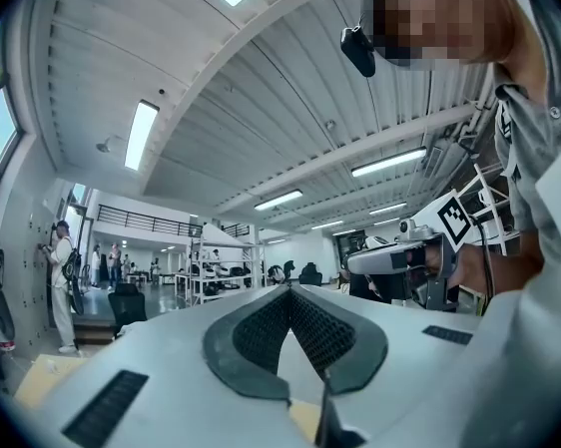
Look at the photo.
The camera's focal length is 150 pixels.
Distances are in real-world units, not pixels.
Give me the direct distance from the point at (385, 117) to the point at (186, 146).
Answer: approx. 9.1ft
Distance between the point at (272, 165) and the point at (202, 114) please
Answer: approx. 4.5ft
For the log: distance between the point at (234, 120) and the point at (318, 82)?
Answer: approx. 3.4ft
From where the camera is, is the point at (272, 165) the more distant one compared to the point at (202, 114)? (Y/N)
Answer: Y
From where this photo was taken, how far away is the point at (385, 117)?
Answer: approx. 4.7ft
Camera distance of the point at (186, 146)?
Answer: approx. 5.8ft
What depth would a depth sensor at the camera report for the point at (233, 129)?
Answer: approx. 5.4ft
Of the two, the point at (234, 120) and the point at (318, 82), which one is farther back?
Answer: the point at (234, 120)
